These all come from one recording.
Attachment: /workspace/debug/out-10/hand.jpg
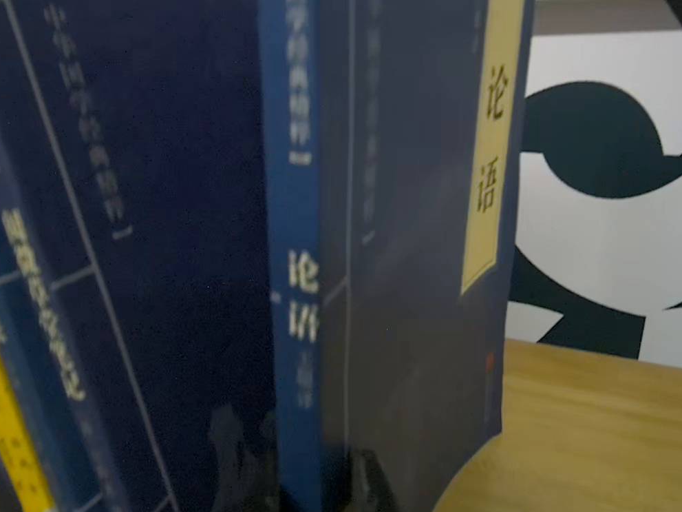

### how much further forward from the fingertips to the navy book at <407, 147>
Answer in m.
0.028

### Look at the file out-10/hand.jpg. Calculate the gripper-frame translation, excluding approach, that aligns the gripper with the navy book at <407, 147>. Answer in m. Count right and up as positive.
(0.015, 0.056)

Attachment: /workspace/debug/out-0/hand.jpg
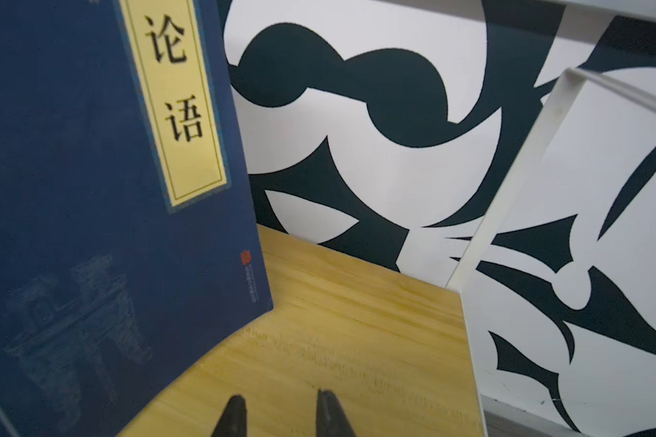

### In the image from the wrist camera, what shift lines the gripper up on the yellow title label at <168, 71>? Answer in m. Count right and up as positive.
(-0.051, 0.076)

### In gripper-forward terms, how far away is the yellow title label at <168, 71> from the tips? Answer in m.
0.085

